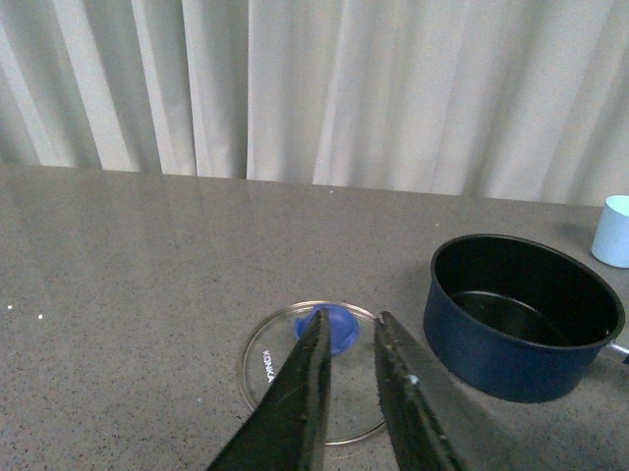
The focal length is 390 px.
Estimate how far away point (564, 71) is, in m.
0.588
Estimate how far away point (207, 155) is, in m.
0.723
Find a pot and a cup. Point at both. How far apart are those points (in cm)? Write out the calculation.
Pot: at (521, 316), depth ≈ 45.0 cm
Cup: at (610, 247), depth ≈ 53.8 cm
Difference across the image ≈ 18.9 cm
Depth difference = 53.8 - 45.0 = 8.8 cm
Distance = √(difference across the image² + depth difference²) = √(18.9² + 8.8²) = 20.8 cm
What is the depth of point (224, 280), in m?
0.502
